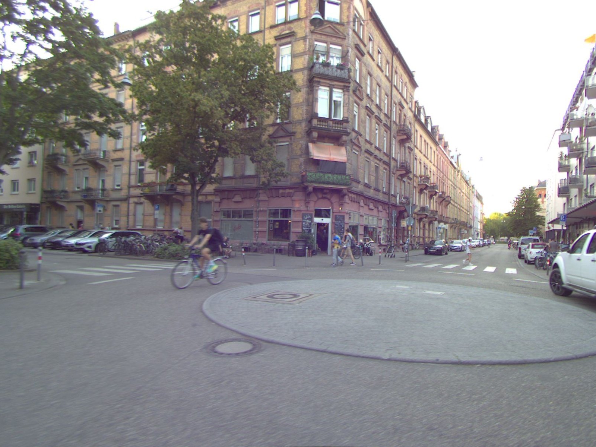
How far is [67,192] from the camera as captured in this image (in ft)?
128

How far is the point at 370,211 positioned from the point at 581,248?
74.5 ft

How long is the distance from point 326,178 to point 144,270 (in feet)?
45.8

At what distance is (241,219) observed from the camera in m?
27.2

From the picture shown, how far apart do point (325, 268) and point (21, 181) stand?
4387cm

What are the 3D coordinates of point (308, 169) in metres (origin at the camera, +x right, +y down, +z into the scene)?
(0.75, -3.39, 23.82)

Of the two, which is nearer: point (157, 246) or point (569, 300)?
point (569, 300)

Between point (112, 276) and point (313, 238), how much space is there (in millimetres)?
14801

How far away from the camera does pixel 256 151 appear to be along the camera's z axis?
1999 cm

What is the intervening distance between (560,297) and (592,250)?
1.54m

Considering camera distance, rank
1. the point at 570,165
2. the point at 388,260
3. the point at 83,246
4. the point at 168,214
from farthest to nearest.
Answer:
the point at 570,165, the point at 168,214, the point at 83,246, the point at 388,260

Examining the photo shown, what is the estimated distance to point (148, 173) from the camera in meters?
32.7

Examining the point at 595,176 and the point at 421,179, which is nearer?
the point at 595,176

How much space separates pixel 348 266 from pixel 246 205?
41.4 ft

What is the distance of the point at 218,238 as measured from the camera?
1032cm

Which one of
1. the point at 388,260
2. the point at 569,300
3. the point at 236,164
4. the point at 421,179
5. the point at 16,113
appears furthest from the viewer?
the point at 421,179

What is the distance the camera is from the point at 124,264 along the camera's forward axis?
1524cm

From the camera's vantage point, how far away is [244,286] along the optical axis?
352 inches

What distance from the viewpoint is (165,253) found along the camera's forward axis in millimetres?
20916

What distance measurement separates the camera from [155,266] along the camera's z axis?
578 inches

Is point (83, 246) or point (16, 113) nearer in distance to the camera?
point (16, 113)

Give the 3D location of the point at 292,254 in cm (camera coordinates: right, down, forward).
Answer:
(-29, 181, 2206)

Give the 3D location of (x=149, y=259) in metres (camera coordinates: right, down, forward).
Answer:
(-7.41, 1.72, 19.02)
